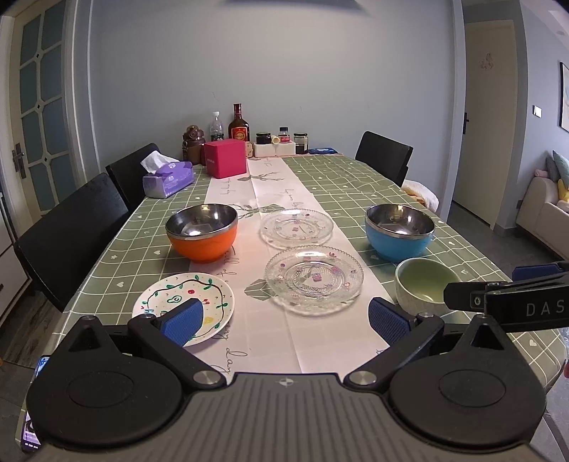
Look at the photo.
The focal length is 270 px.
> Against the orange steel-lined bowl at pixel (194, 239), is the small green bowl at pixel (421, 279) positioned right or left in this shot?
right
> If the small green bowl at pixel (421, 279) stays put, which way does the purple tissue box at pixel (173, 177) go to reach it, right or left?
right
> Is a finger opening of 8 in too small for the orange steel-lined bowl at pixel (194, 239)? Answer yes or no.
no
